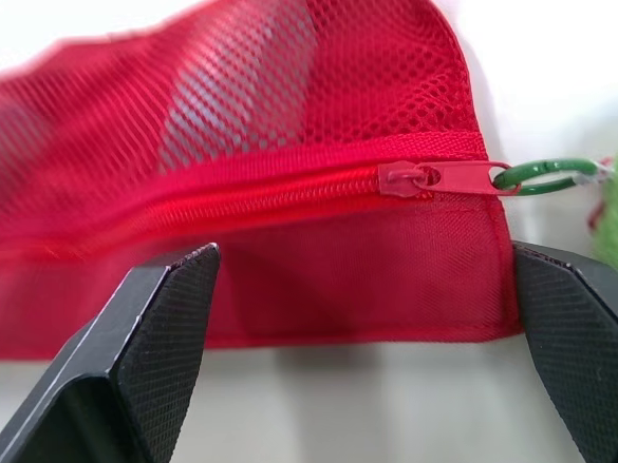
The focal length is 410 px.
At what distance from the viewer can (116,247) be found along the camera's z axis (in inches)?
4.57

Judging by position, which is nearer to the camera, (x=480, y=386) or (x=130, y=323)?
(x=130, y=323)

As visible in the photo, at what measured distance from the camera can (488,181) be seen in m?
0.091

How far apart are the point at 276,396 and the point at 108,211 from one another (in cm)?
7.4

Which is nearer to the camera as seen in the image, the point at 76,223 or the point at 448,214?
the point at 448,214

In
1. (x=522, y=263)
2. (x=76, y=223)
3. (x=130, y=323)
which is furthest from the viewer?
(x=76, y=223)

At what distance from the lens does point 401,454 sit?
9.0 centimetres

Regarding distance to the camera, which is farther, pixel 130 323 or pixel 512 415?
pixel 512 415

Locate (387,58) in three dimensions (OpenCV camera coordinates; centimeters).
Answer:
(2.3, -5.0, 11.8)

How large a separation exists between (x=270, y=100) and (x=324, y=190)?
3.7cm

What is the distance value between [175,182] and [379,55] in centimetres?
6.9

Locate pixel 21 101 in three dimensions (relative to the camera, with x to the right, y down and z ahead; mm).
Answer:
(-115, -52, 165)

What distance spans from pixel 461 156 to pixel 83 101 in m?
0.138

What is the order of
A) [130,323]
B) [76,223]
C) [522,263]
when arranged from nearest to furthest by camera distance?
[130,323]
[522,263]
[76,223]

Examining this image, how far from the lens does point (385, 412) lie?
0.095 metres

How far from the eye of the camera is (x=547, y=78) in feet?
0.378

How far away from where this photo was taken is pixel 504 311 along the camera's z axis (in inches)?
3.52

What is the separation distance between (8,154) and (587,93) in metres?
0.190

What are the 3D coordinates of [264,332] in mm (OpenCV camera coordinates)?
(-11, 25, 104)

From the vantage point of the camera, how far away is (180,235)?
107mm

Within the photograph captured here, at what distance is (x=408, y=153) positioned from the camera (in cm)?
9.5

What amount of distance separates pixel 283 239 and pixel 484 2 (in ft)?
0.384

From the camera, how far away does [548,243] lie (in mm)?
101
